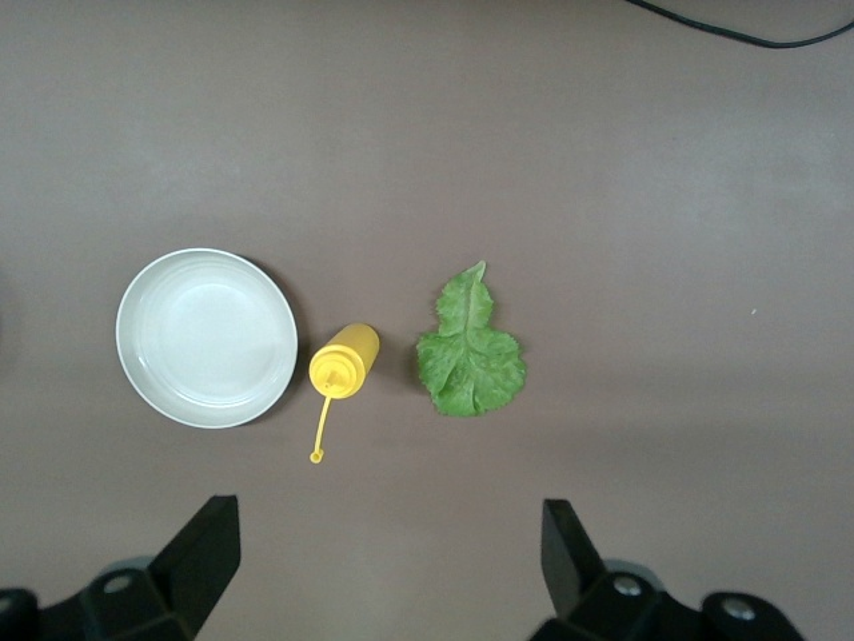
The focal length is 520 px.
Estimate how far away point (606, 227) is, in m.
0.554
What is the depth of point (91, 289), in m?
0.576
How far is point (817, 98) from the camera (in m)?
0.530
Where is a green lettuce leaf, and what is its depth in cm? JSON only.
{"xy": [473, 370], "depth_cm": 56.6}
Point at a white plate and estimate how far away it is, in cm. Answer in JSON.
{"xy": [206, 327], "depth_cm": 57.6}
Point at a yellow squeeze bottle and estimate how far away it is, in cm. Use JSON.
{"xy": [339, 367], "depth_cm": 42.7}
